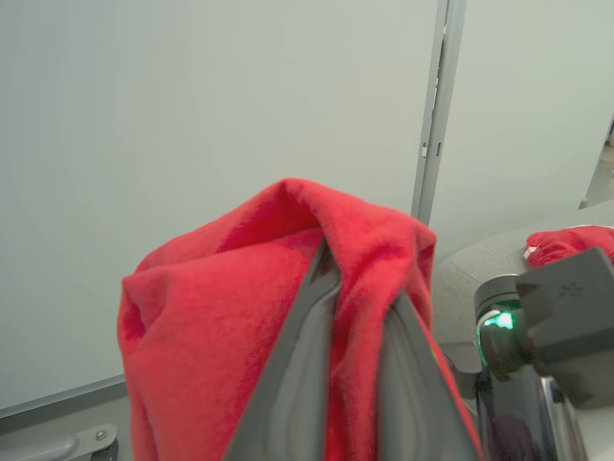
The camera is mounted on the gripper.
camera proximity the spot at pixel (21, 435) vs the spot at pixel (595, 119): The spot at pixel (21, 435).
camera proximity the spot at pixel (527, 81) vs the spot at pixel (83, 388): The spot at pixel (83, 388).
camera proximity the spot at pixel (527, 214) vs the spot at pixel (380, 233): The spot at pixel (380, 233).
